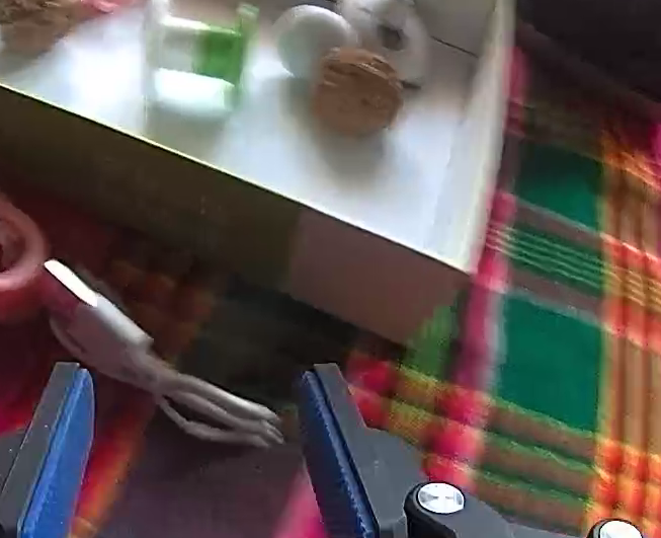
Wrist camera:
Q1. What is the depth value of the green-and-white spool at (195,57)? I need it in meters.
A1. 0.176 m.

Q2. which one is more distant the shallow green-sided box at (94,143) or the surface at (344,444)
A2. The shallow green-sided box at (94,143).

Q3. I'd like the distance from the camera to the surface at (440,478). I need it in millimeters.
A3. 142 mm.

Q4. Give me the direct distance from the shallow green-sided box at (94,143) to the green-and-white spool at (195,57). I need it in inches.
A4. 2.2 in.

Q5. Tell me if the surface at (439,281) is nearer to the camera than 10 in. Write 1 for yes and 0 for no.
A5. 1

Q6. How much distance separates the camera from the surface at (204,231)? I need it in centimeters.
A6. 14.8 cm.

